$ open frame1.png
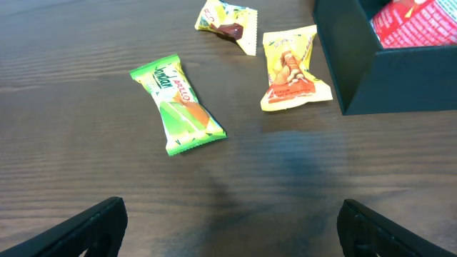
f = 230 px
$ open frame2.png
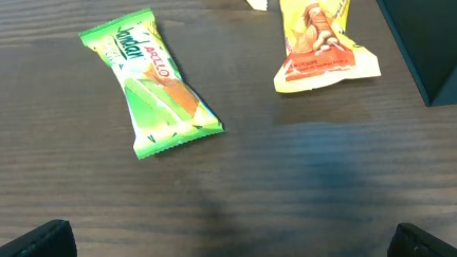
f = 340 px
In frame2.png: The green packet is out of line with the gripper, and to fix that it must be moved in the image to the right.
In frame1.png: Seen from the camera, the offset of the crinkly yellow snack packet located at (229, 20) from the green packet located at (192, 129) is 3.3 cm to the right, 13.6 cm up and 7.7 cm forward.
